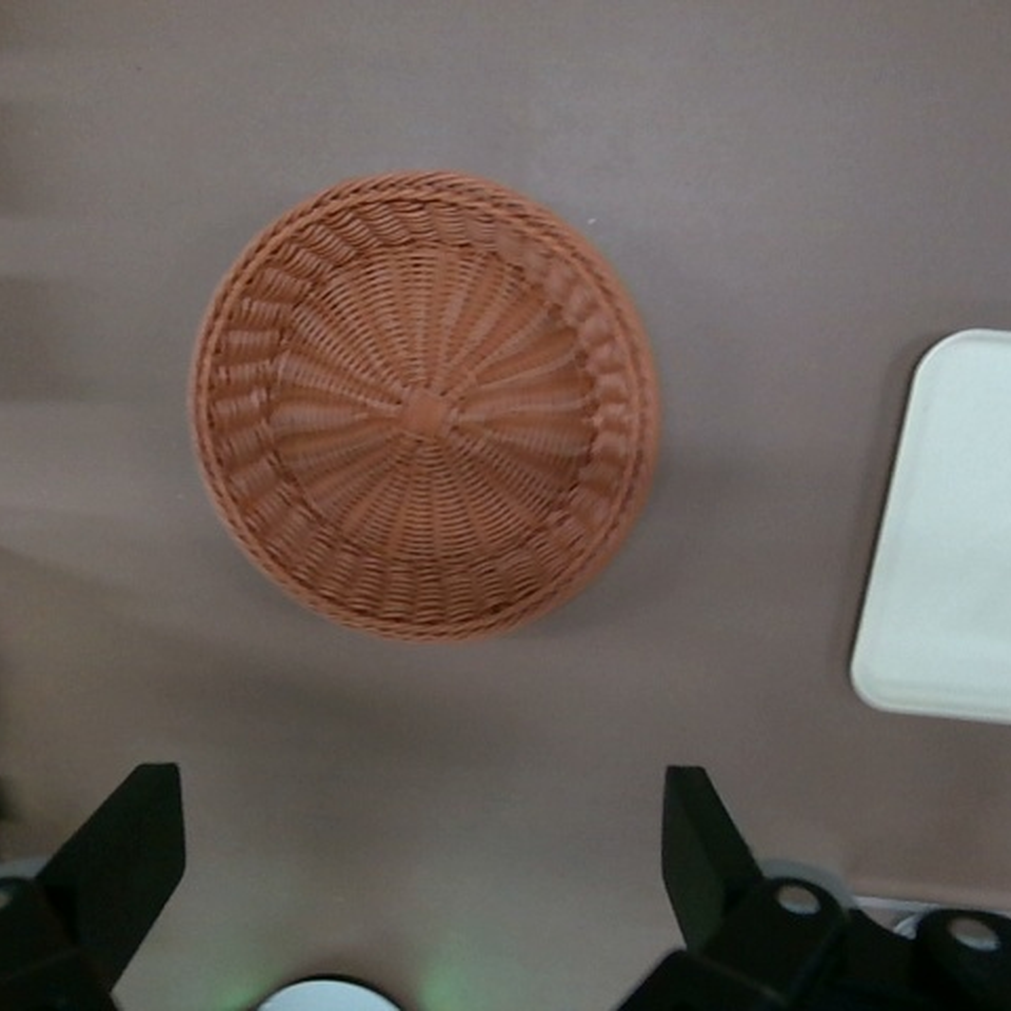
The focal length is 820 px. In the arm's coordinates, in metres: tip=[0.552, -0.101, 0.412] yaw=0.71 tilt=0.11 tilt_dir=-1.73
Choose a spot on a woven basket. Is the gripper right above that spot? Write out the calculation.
Woven basket: at (426, 399)
Going straight down, the gripper lands at: (520, 453)
Offset right in the image ≈ -0.062 m
Offset up in the image ≈ 0.037 m
Image right, in the arm's axes = (cos(yaw), sin(yaw)) = (cos(0.71), sin(0.71)) = (0.758, 0.652)
Image up, in the arm's axes = (-sin(yaw), cos(yaw)) = (-0.652, 0.758)
Move = offset right × image right + offset up × image up = -0.062 × (0.758, 0.652) + 0.037 × (-0.652, 0.758) = (-0.071, -0.012) m
Target = tip + move = (0.552, -0.101) + (-0.071, -0.012) = (0.481, -0.113) m
Distance to move = √((-0.071)² + (-0.012)²) = 0.072 m
Lined up (within 0.02 m)? 0.072 ≥ 0.02, so no
